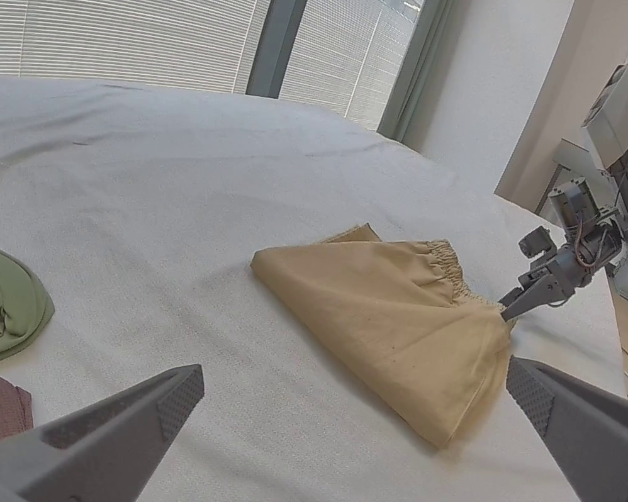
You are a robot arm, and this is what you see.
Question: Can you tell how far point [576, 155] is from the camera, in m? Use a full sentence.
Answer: Point [576, 155] has a depth from the camera of 1.689 metres.

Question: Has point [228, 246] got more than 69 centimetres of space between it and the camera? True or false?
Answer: false

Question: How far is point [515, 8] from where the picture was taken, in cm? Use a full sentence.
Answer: In camera coordinates, point [515, 8] has a depth of 138.0 centimetres.

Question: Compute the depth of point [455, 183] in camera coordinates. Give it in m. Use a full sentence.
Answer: Point [455, 183] has a depth from the camera of 0.993 metres.

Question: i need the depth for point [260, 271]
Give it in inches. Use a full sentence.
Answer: From the viewpoint of this photo, point [260, 271] is 13.3 inches away.

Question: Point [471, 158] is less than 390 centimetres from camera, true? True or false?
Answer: true

